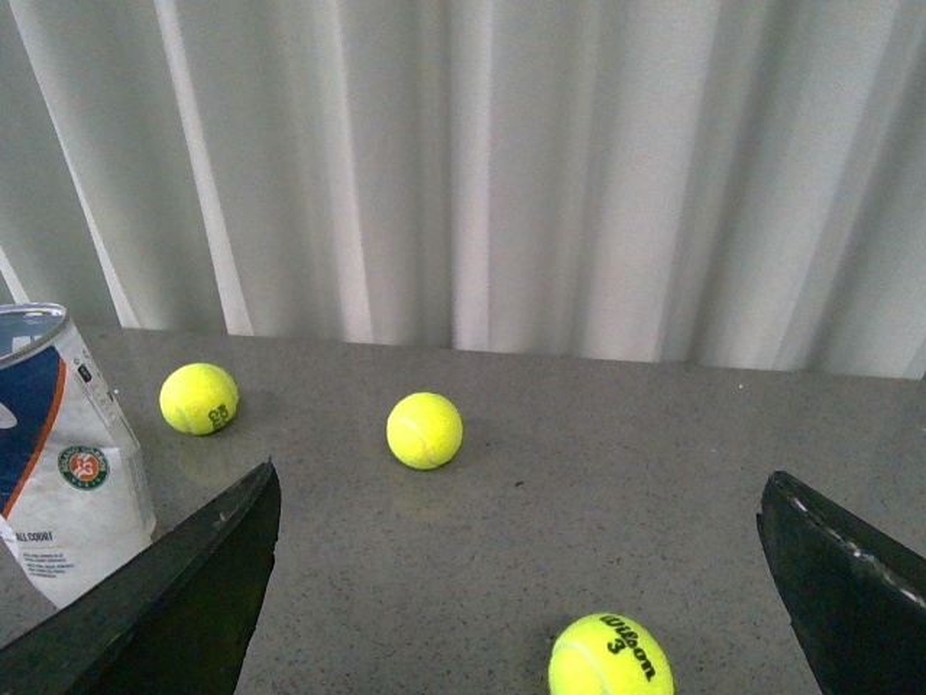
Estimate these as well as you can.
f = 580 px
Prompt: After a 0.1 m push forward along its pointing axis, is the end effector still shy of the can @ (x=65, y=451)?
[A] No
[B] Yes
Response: [B]

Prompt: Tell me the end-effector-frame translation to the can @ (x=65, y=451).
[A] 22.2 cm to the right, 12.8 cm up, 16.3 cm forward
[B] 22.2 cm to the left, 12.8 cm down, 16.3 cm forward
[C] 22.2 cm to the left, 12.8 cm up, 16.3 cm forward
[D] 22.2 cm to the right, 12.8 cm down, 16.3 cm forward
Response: [B]

